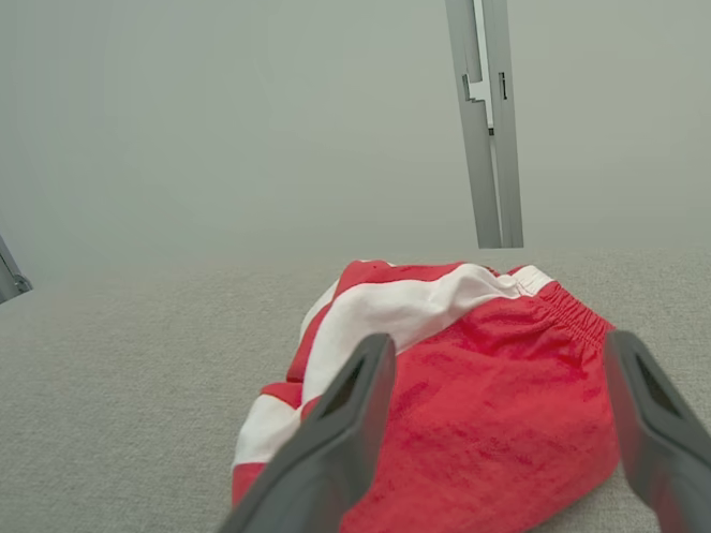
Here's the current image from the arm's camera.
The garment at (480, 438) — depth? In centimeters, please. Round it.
21 centimeters

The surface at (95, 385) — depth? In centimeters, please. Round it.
42 centimeters

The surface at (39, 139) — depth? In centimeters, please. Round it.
111 centimeters

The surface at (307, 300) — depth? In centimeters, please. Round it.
47 centimeters

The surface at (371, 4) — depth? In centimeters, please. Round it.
77 centimeters

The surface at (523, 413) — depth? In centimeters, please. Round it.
21 centimeters

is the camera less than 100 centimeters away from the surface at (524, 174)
Yes

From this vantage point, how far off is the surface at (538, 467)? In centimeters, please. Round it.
20 centimeters

